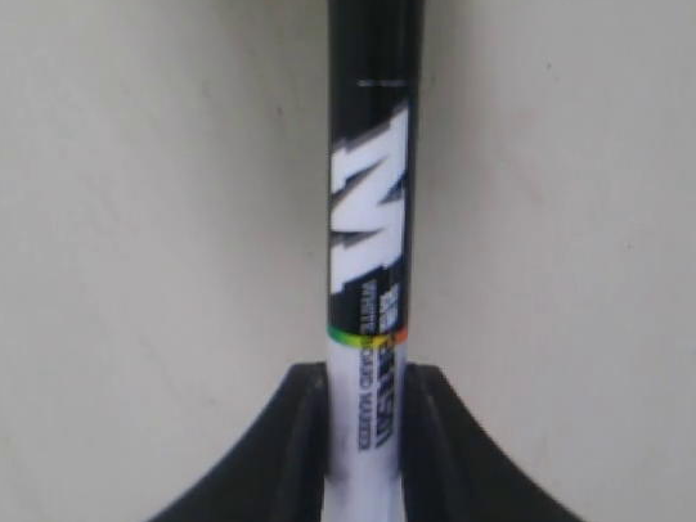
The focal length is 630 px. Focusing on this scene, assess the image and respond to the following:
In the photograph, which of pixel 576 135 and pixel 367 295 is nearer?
pixel 367 295

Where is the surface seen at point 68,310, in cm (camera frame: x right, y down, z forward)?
(-7.2, 1.3, 16.7)

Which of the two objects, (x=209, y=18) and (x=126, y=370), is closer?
(x=209, y=18)

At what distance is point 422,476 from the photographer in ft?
0.304

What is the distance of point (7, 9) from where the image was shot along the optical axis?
13.4 cm

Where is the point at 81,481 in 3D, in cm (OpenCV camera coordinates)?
(-7.9, 6.5, 19.4)

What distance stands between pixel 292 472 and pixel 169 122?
0.094 metres

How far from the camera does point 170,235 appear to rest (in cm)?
16.0

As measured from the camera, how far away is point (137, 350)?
17.4 centimetres

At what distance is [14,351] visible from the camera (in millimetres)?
172

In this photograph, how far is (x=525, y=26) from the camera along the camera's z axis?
14.1 cm

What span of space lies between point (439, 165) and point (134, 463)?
125mm

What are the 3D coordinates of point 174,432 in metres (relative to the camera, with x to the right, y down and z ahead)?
(-0.050, 0.050, 0.188)

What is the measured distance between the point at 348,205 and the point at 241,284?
7.2 centimetres

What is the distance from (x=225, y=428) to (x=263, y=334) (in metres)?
0.034

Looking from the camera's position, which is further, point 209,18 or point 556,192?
point 556,192

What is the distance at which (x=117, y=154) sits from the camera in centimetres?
14.9

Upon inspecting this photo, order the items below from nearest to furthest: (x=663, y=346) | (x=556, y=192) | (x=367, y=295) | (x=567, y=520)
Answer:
(x=567, y=520) < (x=367, y=295) < (x=556, y=192) < (x=663, y=346)

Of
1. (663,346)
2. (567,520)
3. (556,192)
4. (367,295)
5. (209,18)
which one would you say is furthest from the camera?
(663,346)

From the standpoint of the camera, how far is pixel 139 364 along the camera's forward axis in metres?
0.176

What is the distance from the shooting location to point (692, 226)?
16.7 centimetres

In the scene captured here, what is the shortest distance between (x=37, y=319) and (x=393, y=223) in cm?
11.1

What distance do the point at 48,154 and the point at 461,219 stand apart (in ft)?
0.328
